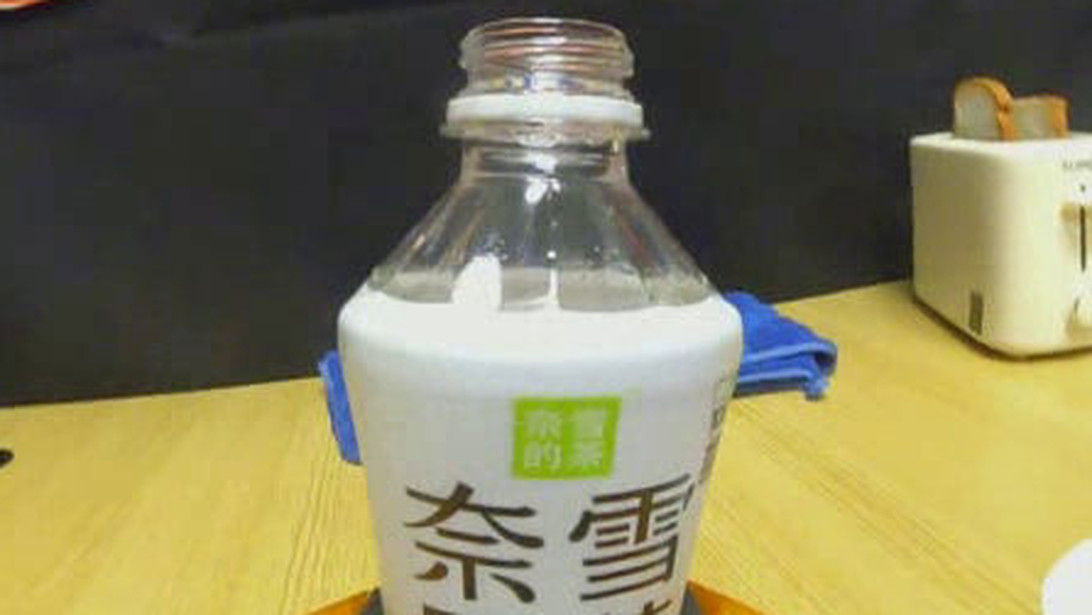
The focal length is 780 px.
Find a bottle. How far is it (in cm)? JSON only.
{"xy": [539, 334], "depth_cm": 9.0}
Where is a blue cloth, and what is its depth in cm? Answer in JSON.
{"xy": [789, 358], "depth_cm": 49.9}
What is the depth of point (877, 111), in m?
0.633
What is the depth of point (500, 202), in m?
0.105
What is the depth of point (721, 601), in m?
0.129
